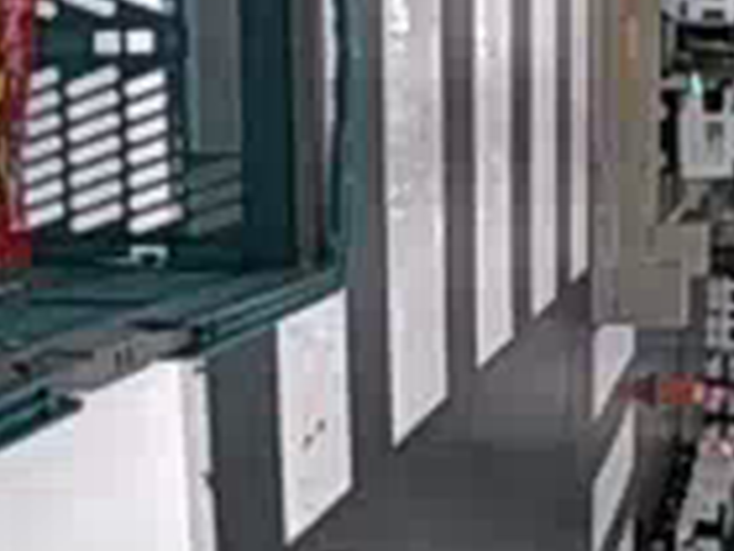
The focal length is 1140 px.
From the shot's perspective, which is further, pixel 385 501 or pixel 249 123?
pixel 385 501

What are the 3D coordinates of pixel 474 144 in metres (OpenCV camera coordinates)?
(0.392, -0.467, 4.044)

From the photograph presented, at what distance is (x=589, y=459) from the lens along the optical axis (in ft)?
21.821

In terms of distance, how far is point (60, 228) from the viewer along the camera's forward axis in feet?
1.607

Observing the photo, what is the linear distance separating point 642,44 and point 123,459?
7088 mm

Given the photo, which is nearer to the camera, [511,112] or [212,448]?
[212,448]

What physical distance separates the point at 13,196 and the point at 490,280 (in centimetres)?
385.4

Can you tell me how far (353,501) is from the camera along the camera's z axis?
9.974 feet

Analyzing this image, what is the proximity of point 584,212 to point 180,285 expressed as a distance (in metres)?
5.931

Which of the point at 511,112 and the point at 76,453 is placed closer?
the point at 76,453

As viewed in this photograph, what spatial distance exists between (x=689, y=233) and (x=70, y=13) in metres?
7.858

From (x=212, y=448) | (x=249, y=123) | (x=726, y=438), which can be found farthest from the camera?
(x=726, y=438)

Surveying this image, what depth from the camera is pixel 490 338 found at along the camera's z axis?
169.37 inches

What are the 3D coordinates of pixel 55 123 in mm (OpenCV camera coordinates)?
(-126, -63, 488)

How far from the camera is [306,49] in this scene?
0.442m

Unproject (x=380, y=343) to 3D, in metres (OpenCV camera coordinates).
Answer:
(0.046, 0.190, 3.190)

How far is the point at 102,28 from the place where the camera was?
477 millimetres

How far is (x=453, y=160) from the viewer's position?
3.772m

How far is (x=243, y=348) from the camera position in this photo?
7.937 feet

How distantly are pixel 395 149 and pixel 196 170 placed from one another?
9.193ft

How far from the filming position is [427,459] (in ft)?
12.003

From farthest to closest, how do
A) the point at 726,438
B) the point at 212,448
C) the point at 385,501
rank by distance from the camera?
1. the point at 726,438
2. the point at 385,501
3. the point at 212,448

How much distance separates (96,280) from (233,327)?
0.095 metres
